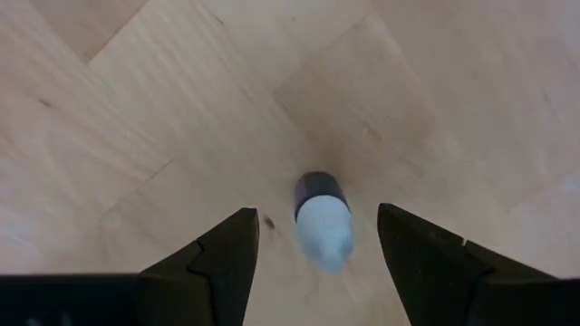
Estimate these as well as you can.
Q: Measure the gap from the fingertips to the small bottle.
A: Around 1.4cm.
